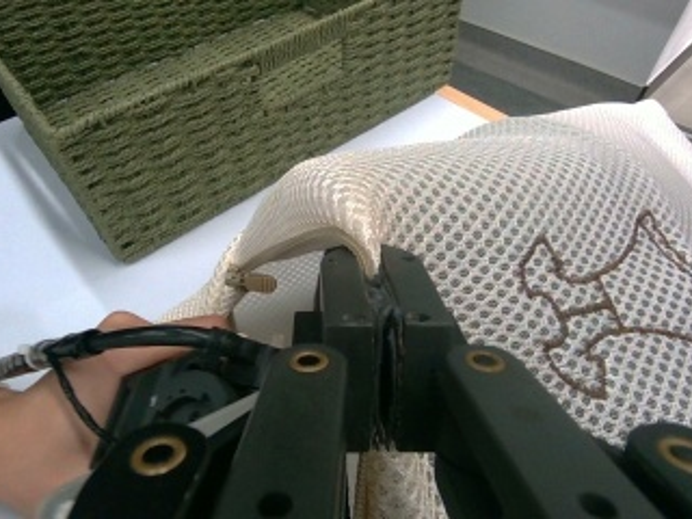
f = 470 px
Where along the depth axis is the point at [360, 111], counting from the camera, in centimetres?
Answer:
Looks like 41.4 cm.
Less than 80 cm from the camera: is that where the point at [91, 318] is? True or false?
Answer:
true
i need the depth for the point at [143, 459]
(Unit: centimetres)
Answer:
Depth: 5.6 cm.
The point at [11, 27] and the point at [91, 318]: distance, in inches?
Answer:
Somewhere around 11.7 in.
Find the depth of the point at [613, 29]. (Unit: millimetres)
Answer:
It's about 1298 mm away.
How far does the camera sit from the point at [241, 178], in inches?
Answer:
14.6 in or so.
